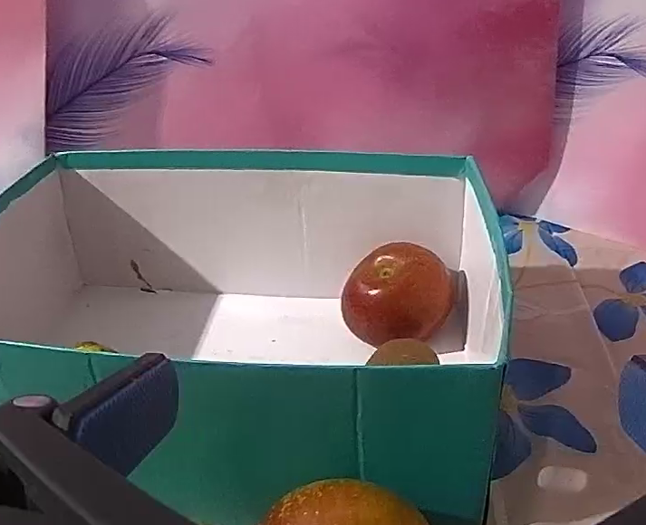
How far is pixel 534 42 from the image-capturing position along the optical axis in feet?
1.58

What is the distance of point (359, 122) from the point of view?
1.705ft

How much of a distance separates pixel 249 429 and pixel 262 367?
0.03 m

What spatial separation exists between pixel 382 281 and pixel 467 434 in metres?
0.17

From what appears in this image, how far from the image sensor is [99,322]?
45.6cm

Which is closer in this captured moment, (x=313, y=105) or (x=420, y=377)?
(x=420, y=377)

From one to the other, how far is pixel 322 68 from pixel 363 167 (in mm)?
122

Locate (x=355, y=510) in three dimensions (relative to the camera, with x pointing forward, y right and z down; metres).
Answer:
(0.233, 0.010, 0.090)

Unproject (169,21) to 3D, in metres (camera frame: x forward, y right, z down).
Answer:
(0.485, -0.120, -0.181)

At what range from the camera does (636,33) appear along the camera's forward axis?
456mm

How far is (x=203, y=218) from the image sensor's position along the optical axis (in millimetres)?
455

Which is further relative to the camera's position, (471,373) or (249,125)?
(249,125)

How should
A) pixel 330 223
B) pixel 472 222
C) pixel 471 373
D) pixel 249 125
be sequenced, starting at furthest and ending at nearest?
1. pixel 249 125
2. pixel 330 223
3. pixel 472 222
4. pixel 471 373

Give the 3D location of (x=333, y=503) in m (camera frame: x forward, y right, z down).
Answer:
(0.236, 0.003, 0.088)

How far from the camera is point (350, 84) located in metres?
0.51

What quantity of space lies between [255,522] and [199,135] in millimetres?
327

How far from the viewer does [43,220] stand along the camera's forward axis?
17.06 inches

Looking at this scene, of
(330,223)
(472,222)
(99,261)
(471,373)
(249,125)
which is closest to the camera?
(471,373)

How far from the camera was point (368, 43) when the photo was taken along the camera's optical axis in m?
0.49

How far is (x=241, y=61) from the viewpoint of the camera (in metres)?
0.50

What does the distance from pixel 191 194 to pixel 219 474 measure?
0.22 m

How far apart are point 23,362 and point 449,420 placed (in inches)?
6.79
